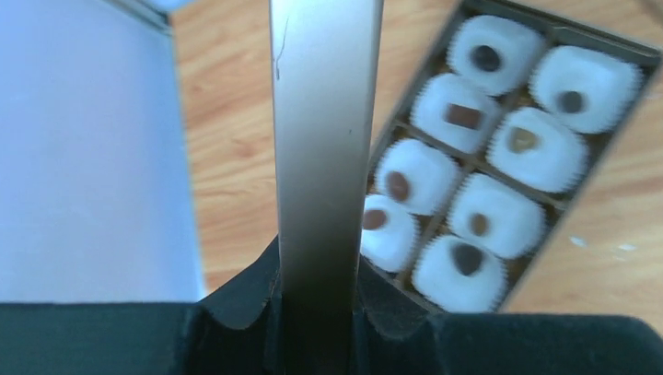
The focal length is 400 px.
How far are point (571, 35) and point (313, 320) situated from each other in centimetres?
43.0

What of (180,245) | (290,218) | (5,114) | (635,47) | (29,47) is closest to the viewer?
(290,218)

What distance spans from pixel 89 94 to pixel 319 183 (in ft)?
1.883

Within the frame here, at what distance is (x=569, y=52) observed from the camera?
1.366 ft

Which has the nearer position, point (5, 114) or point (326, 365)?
point (326, 365)

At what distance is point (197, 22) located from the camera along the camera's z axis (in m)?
0.635

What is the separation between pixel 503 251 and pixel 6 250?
0.518 metres

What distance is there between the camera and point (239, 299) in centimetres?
8.1

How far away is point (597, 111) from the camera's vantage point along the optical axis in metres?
0.407

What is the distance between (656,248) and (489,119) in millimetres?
200

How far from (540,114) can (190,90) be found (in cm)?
49.4

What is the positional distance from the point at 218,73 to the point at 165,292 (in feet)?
1.105

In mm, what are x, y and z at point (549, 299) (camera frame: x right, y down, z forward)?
(226, 117, 416)

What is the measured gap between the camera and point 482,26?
0.454 meters

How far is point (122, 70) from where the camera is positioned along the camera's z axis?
0.593 meters

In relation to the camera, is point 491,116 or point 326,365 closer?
point 326,365

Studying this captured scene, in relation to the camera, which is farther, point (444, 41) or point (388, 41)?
point (388, 41)

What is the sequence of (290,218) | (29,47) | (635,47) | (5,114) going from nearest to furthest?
(290,218)
(635,47)
(5,114)
(29,47)

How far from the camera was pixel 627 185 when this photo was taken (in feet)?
1.316

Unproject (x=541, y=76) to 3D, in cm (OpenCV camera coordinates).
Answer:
(22.1, -11.7, 42.5)

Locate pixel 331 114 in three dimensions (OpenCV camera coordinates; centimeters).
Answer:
(0.0, -1.2, 6.8)

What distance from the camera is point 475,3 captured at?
43.3 centimetres

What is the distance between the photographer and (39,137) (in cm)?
45.1
